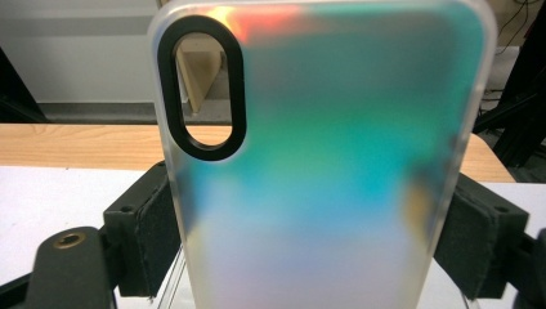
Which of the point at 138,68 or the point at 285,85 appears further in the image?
the point at 138,68

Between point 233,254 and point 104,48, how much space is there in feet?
4.858

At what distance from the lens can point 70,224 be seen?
0.680 ft

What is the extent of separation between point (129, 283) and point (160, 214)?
0.018 metres

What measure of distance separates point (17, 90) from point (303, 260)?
150.8 cm

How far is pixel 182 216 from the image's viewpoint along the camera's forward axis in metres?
0.075

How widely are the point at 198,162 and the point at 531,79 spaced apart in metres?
1.176

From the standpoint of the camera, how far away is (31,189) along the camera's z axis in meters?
0.237

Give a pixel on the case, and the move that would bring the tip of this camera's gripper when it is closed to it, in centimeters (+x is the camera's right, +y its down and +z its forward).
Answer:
[322,160], offset (0.3, -0.5, -4.6)

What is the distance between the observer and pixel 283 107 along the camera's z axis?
60 mm

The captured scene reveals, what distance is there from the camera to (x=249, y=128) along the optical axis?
0.206 ft

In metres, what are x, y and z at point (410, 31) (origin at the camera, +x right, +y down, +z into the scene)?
(0.026, -0.023, 0.052)

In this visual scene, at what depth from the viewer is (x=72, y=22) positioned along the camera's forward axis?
119.4cm

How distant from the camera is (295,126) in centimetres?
6.2

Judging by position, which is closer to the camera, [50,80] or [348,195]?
[348,195]

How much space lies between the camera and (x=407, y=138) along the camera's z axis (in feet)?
0.206

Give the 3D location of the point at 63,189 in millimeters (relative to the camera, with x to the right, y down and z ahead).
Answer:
(-176, 30, 235)

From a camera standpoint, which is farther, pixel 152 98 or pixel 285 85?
pixel 152 98
